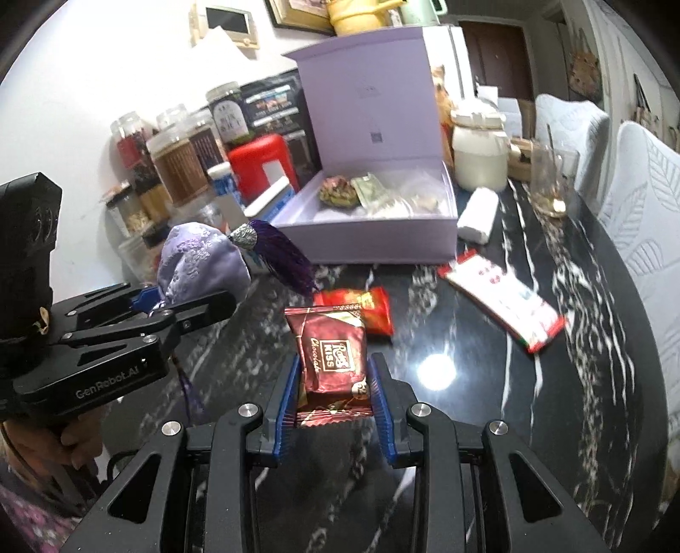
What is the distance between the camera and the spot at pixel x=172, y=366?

Approx. 25.4 centimeters

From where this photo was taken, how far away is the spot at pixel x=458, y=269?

Approx. 25.6 centimeters

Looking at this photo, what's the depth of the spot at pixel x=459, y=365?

Approx. 18.6 centimeters

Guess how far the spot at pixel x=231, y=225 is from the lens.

Approx. 30.2 centimeters

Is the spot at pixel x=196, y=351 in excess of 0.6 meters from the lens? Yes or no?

No

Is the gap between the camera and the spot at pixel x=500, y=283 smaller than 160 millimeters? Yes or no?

No

